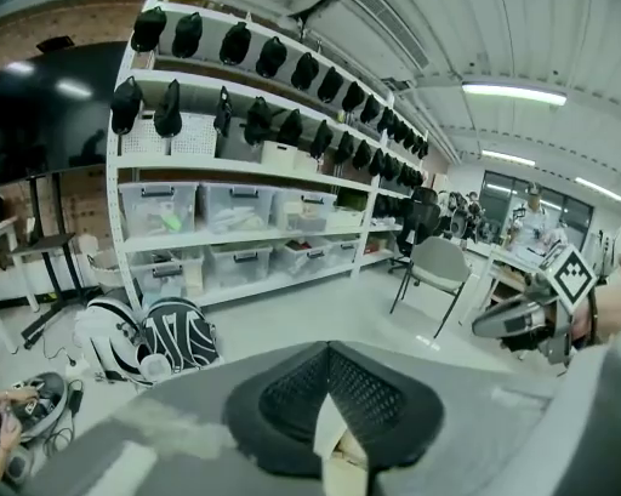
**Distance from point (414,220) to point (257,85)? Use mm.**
roughly 2121 mm

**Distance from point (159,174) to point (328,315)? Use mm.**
roughly 1642 mm

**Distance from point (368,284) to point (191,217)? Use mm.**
roughly 1753 mm

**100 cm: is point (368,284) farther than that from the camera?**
Yes.

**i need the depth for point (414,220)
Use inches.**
Approximately 76.7 in.

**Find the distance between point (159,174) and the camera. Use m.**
Roughly 1.047 m.

